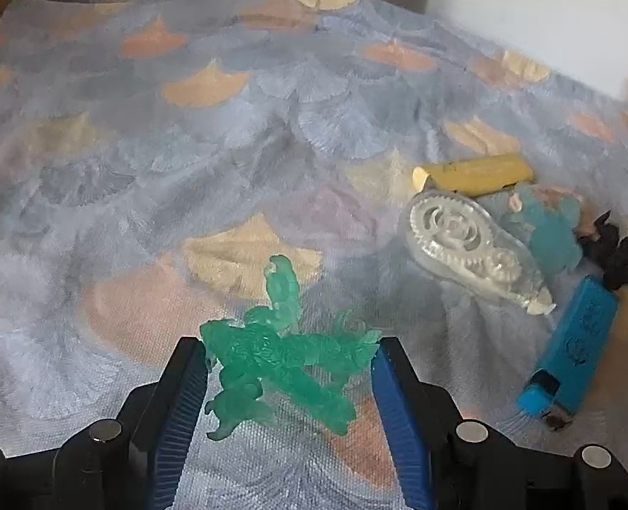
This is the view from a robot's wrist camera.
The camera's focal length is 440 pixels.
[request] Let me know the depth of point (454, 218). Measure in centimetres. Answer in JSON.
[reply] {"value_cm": 19.1}
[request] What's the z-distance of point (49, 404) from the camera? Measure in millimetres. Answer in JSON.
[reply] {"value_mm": 121}
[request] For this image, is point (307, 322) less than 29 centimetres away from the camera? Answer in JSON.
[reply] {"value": true}
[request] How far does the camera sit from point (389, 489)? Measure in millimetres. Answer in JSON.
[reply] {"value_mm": 123}
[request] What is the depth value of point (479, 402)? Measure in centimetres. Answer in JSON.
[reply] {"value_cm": 14.6}
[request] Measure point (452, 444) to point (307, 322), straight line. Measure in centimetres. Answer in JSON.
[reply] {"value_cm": 9.1}
